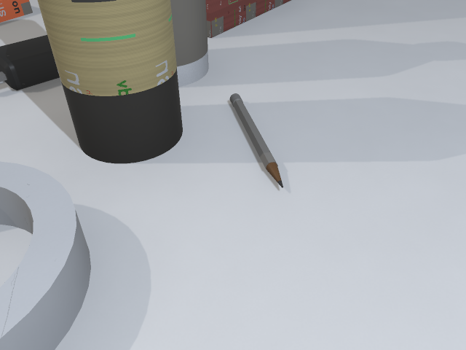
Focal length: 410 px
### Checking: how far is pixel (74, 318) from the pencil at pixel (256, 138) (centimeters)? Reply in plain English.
Somewhere around 12.7 centimeters.

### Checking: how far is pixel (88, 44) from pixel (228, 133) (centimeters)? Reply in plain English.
Somewhere around 9.3 centimeters.

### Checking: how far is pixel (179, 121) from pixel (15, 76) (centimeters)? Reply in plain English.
Somewhere around 12.9 centimeters.

